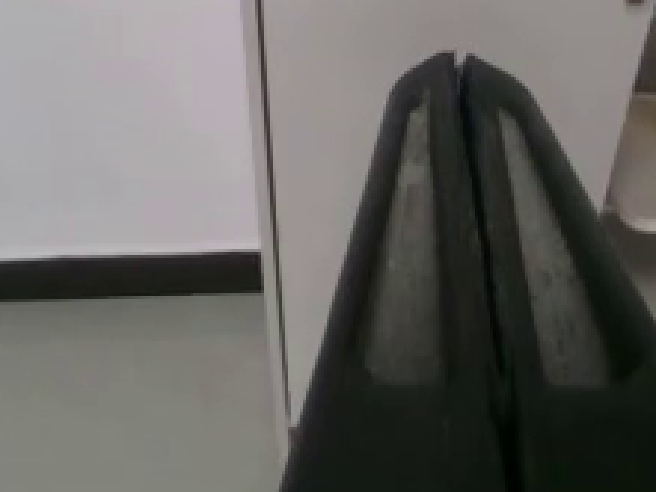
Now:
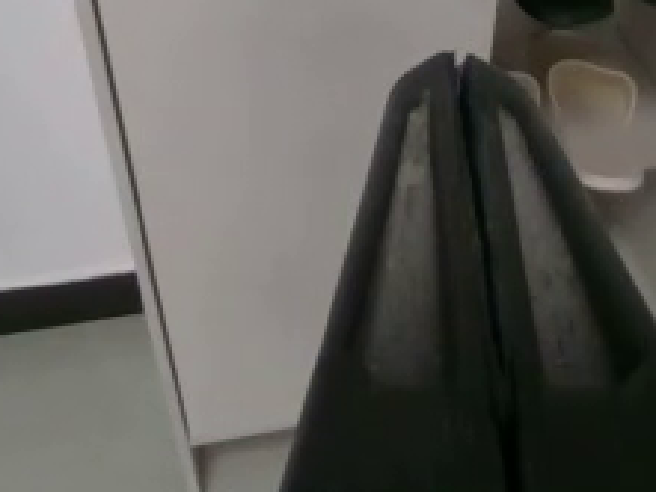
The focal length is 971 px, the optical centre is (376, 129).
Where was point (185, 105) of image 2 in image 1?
[331, 93]
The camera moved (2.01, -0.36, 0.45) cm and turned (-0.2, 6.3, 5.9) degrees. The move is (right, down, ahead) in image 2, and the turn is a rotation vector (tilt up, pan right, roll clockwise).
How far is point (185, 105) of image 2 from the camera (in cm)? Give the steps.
In image 1: (331, 93)
Lens distortion: small
With the camera's turn undone = (331, 93) rotated by (0.2, -6.3, -5.9) degrees = (219, 100)
Shift in x = 219 - 185 = 34 px
Pixels from centre = 219 - 376 = -157 px
Depth = (focal length * move right - pixels from centre * move ahead) / shift = (971 * 2.01 - (-157) * 0.45) / 34 = (1951.71 - (-70.65)) / 34 = 2022.36 / 34 = 59.5 cm
